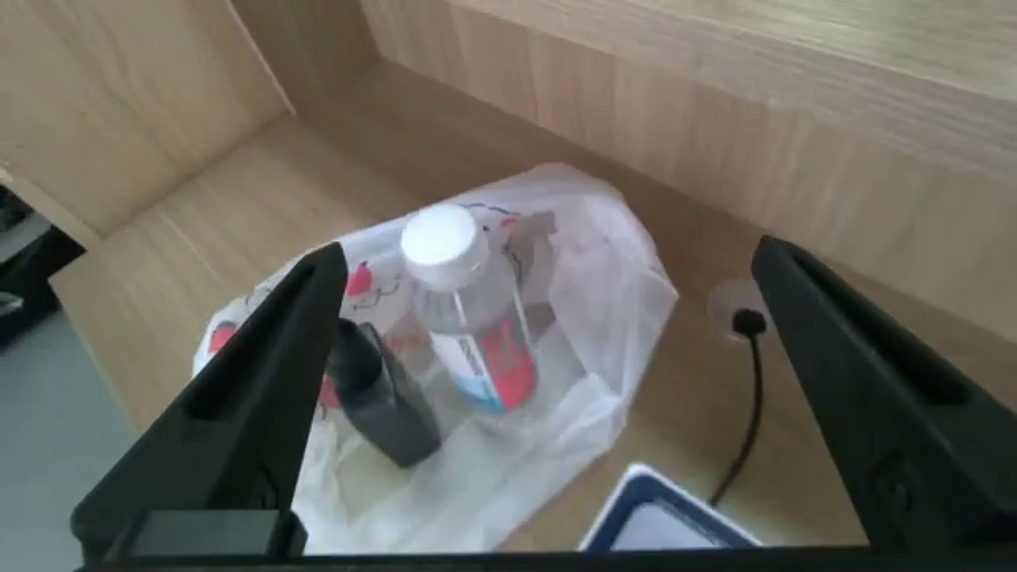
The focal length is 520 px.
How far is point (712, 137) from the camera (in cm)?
42.7
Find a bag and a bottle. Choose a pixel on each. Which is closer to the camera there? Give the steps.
Bag: at (447, 506), depth ≈ 34.0 cm
Bottle: at (467, 309), depth ≈ 26.4 cm
Compare the depths: 26.4 < 34.0
Closer to the camera: bottle
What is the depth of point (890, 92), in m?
0.153
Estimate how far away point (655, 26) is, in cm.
19.4
